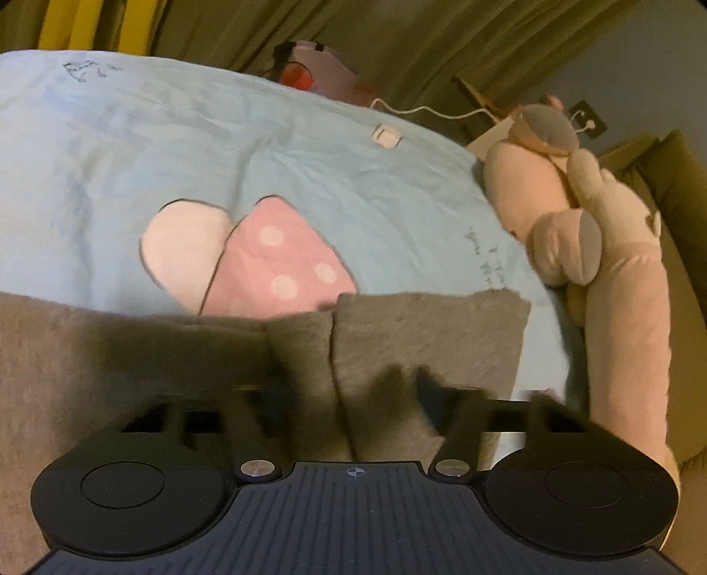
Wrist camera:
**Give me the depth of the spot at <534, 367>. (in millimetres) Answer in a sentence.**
The camera is separated from the spot at <534, 367> by 347 millimetres.

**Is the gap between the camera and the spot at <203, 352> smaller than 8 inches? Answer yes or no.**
yes

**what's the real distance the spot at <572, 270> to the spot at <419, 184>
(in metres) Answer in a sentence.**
The actual distance between the spot at <572, 270> and the spot at <419, 184> is close to 0.232 metres.

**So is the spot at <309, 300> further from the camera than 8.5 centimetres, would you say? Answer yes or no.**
yes

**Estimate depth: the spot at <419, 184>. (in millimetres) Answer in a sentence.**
The camera is separated from the spot at <419, 184> by 359 millimetres.

